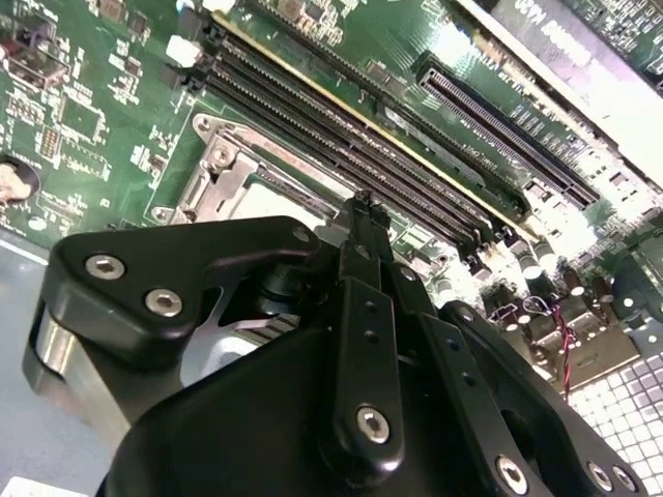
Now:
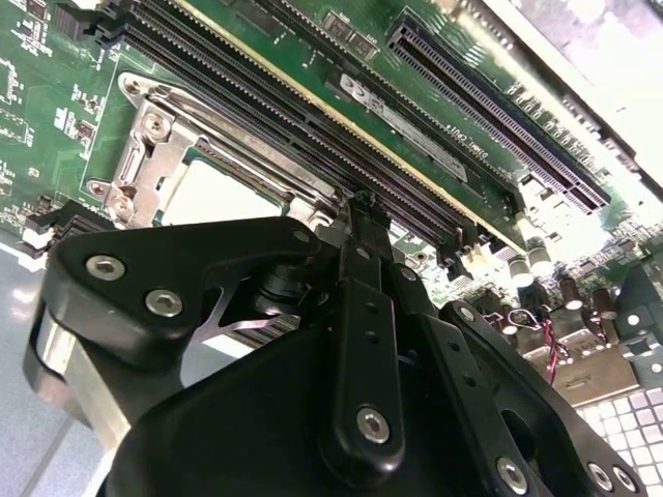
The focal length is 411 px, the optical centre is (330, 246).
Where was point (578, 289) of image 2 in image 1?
[579, 278]
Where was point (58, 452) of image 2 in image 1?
hidden
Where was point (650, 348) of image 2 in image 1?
[645, 322]
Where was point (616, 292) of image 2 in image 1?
[611, 280]
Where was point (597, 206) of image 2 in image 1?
[589, 203]
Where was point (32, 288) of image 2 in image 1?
hidden
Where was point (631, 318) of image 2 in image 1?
[626, 301]
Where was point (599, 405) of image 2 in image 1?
[608, 377]
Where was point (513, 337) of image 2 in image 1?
[526, 326]
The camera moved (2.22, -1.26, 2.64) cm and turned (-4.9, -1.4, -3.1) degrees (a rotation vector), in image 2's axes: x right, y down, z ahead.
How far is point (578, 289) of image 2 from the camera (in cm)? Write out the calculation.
Match in image 1: (579, 278)
Lens distortion: small
With the camera's turn undone = (579, 278) rotated by (4.9, 1.4, 3.1) degrees = (591, 257)
Disparity in y = 257 - 289 = -32 px
Pixels from centre = 257 - 246 = 11 px
Depth = (focal length * move down - pixels from centre * move ahead) / disparity = (411 * (-1.26) - 11 * 2.64) / (-32) = (-517.86 - 29.04) / (-32) = -546.9 / (-32) = 17.1 cm
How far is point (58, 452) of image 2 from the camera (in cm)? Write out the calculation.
Match in image 1: hidden, so can't triangulate
Depth ~ 16.9 cm
